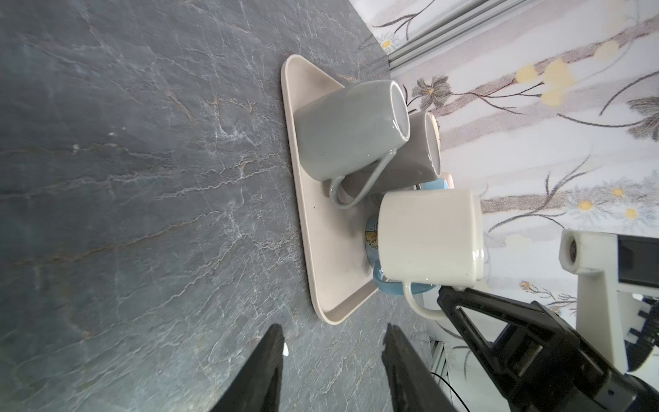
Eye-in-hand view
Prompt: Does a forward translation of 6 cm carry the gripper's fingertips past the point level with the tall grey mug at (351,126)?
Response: no

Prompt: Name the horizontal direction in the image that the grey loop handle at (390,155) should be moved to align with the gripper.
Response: left

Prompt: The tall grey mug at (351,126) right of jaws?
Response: yes

